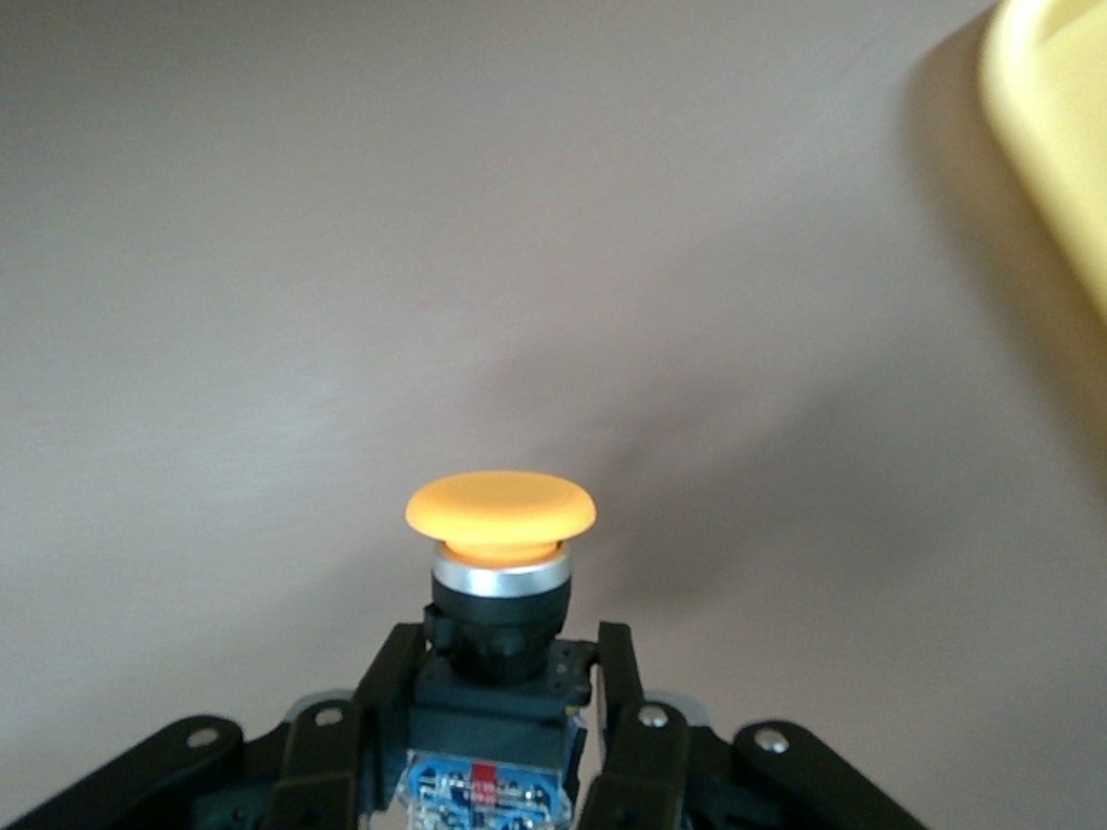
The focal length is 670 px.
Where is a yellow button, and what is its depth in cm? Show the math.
Location: (497, 517)
Endpoints: (407, 519), (594, 519)
Span in pixels = 594 - 407 = 187 px
Actual span ≈ 3.8 cm
Depth = focal length * actual span / span in pixels = 670 * 3.8 / 187 = 13.6 cm
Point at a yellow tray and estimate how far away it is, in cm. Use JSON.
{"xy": [1043, 61], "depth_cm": 23.6}
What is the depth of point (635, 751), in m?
0.106
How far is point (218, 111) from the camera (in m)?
0.241
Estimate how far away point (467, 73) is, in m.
0.240
